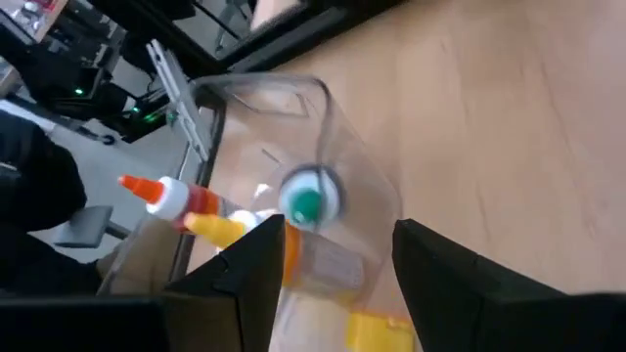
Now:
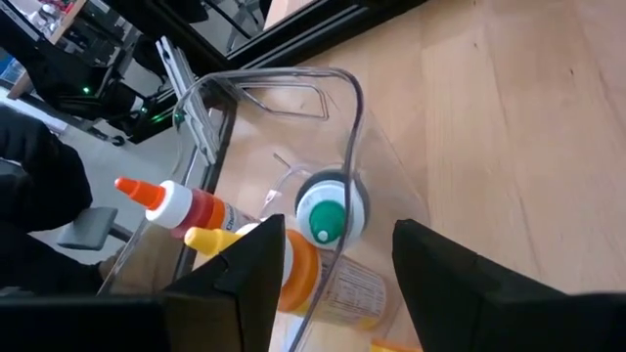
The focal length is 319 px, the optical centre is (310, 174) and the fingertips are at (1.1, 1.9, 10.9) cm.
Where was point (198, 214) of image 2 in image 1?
[194, 207]
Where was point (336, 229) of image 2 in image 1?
[312, 213]
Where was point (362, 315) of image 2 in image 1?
[342, 289]
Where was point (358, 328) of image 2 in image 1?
[339, 300]
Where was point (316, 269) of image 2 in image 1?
[298, 249]
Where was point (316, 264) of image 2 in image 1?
[298, 244]
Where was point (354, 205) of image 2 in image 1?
[328, 192]
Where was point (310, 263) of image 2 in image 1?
[293, 244]
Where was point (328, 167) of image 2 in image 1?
[307, 161]
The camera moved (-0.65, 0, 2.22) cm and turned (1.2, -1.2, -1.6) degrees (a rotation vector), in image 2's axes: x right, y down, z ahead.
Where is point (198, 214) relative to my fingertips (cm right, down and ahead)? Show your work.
In image 1: (194, 207)
Lens distortion: small
With the camera's turn undone = (194, 207) rotated by (-1.2, 1.2, 1.6) degrees = (200, 210)
Disparity in y = 210 - 214 = -4 px, too small to triangulate
Depth by eye ≈ 19.6 cm
Right of the camera = (x - centre x) · depth / focal length = (198 - 310) · 19.6 / 319 = -6.9 cm
Down from the camera = (y - centre y) · depth / focal length = (214 - 174) · 19.6 / 319 = 2.5 cm
Offset = (right, down, depth) - fingertips = (-6.9, 2.5, 19.6) - (1.1, 1.9, 10.9) = (-8.0, 0.6, 8.7) cm
Between the fingers? no
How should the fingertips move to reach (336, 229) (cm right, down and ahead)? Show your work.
In image 1: (312, 213)
Lens distortion: small
With the camera's turn undone = (312, 213) rotated by (-1.2, 1.2, 1.6) degrees = (318, 220)
Disparity in x = 318 - 336 = -18 px
Pixels from centre = 318 - 310 = 8 px
Depth = (focal length · move right - pixels from centre · move ahead) / disparity = (319 · (-0.65) - 8 · 2.22) / (-18) = (-207.35 - 17.76) / (-18) = -225.11 / (-18) = 12.5 cm
Right of the camera = (x - centre x) · depth / focal length = (336 - 310) · 12.5 / 319 = 1.0 cm
Down from the camera = (y - centre y) · depth / focal length = (229 - 174) · 12.5 / 319 = 2.2 cm
Offset = (right, down, depth) - fingertips = (1.0, 2.2, 12.5) - (1.1, 1.9, 10.9) = (-0.1, 0.3, 1.6) cm
Between the fingers? maybe
